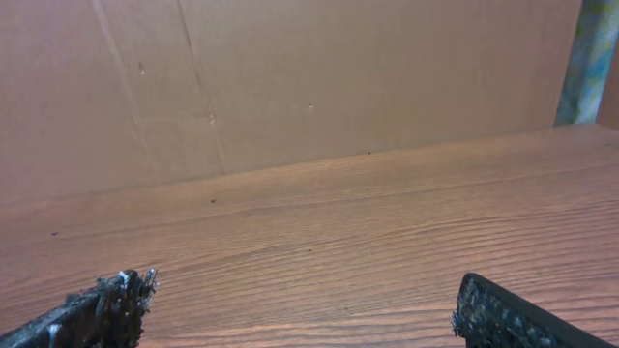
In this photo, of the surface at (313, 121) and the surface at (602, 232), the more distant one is the surface at (313, 121).
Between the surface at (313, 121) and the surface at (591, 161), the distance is 45.1 cm.
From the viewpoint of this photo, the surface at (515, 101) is 59.5 cm away.
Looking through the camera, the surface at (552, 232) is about 35.5 cm away.
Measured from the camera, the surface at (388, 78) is 57.4 cm away.
